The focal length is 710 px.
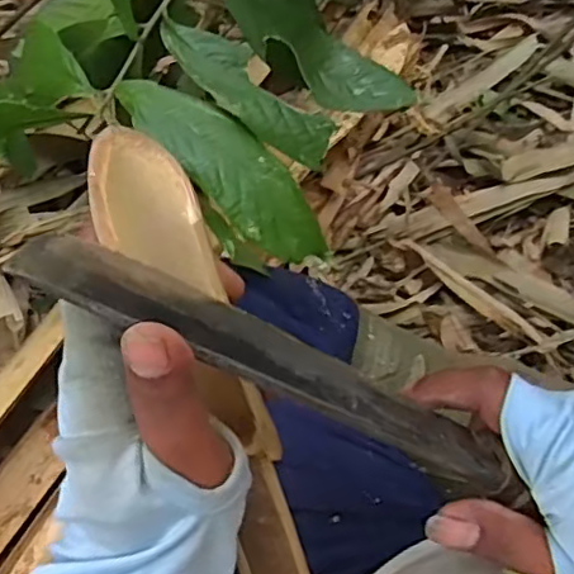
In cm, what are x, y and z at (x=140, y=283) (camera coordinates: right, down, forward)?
(-5.0, -0.1, 23.9)

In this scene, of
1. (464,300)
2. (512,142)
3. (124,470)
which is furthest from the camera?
(512,142)

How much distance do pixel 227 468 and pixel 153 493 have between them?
0.03 m

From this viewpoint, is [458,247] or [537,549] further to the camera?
[458,247]

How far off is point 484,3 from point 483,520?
833 mm

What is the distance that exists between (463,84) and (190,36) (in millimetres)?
455

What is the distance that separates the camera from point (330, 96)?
0.52 meters

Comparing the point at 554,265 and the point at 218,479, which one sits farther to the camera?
the point at 554,265

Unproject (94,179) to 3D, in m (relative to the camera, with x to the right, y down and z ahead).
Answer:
(-0.070, -0.039, 0.252)

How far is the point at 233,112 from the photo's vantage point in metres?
0.43

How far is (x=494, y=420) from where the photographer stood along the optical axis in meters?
0.31

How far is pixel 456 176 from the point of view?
0.79 m

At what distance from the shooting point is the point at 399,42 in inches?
30.87

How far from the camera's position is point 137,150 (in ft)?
0.84

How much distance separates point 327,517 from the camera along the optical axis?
17.31 inches

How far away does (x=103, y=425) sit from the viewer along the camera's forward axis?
24.0cm

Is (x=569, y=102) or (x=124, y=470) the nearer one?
(x=124, y=470)

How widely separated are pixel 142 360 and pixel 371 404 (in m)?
0.10

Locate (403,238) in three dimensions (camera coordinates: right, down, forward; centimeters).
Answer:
(11.2, -4.8, 71.3)

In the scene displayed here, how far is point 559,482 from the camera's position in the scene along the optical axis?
11.53 inches

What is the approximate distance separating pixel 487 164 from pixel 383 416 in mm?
550

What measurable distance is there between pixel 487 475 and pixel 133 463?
0.15 m

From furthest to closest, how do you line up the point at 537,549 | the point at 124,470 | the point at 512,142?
the point at 512,142
the point at 537,549
the point at 124,470
